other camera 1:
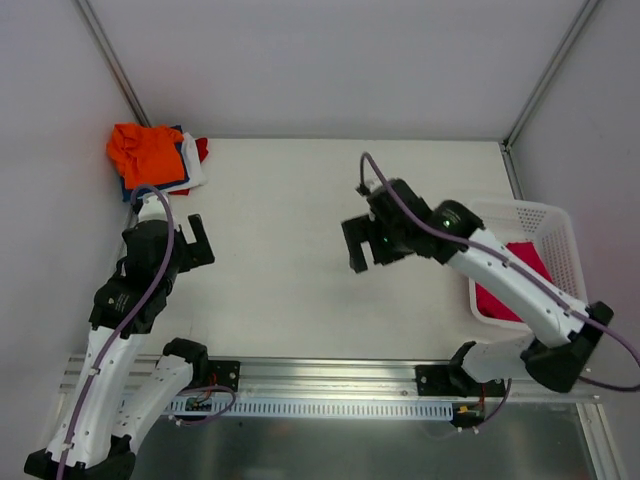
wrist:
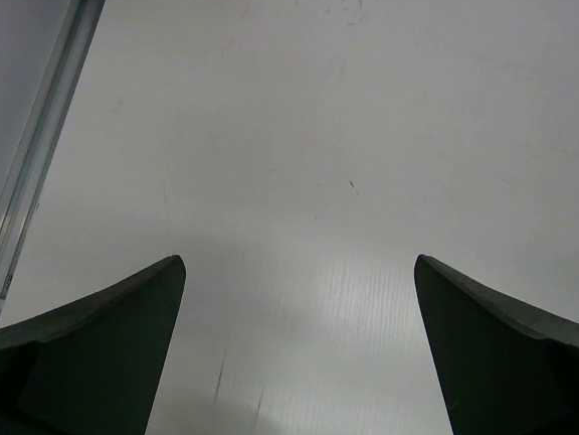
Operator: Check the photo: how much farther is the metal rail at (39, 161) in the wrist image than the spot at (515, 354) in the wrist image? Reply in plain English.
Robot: 32 centimetres, approximately.
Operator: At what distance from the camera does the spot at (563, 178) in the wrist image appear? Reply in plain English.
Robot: 41 centimetres, roughly.
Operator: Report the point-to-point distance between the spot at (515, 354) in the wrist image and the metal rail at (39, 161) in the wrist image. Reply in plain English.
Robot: Estimated: 44 centimetres.
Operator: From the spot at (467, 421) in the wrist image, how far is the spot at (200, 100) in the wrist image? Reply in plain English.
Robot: Just about 37 centimetres.
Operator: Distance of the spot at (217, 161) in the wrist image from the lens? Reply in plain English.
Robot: It's about 39 centimetres away.
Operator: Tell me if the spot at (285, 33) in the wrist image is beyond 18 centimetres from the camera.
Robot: Yes
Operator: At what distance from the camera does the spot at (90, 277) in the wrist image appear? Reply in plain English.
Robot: It's roughly 37 centimetres from the lens.
